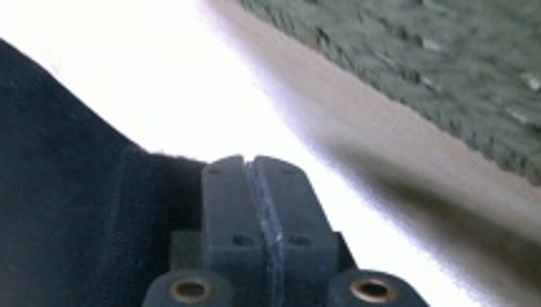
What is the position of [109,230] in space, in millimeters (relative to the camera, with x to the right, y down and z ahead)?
(-37, 18, 123)

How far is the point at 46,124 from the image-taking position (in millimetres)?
154

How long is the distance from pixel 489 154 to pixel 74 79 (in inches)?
4.66

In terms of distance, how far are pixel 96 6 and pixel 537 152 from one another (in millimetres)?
138

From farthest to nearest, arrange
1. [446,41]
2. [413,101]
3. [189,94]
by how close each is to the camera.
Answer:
[189,94]
[413,101]
[446,41]

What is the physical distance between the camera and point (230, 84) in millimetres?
145

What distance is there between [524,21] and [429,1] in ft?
0.055

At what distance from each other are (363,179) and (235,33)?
58 mm

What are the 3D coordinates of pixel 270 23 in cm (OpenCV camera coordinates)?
(-0.1, -3.5, 14.9)

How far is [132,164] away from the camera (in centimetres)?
13.1

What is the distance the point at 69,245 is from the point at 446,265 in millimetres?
83

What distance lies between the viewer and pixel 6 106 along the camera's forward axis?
0.159 meters

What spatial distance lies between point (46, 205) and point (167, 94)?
4.4 centimetres

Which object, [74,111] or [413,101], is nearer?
[413,101]

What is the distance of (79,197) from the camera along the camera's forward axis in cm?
13.4

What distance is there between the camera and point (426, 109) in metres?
0.120

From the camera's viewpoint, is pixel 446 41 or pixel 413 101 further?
pixel 413 101

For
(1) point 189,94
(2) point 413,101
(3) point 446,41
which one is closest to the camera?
(3) point 446,41

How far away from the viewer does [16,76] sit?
0.164m

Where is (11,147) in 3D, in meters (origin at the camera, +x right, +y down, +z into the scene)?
(-0.076, -0.002, 0.152)

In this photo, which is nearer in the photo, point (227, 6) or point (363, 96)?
point (363, 96)

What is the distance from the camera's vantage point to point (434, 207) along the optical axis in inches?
4.51

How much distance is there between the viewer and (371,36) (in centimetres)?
11.3
